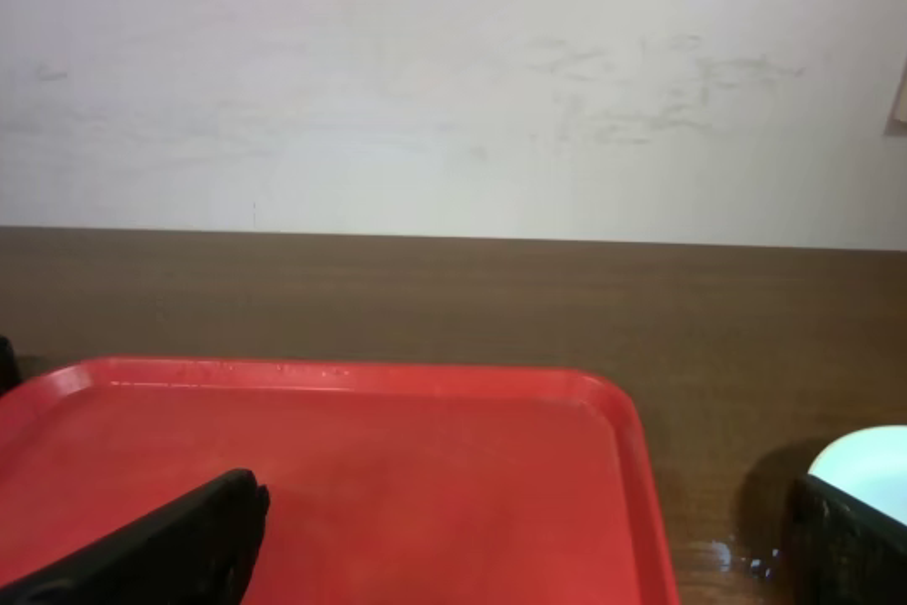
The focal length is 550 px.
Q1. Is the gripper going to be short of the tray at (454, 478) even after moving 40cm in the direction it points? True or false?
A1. false

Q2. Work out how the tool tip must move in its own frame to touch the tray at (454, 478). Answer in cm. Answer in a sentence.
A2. Using the gripper's own axes, the move from the fingertips to the tray at (454, 478) is 3.8cm left, 15.2cm down and 17.0cm forward.

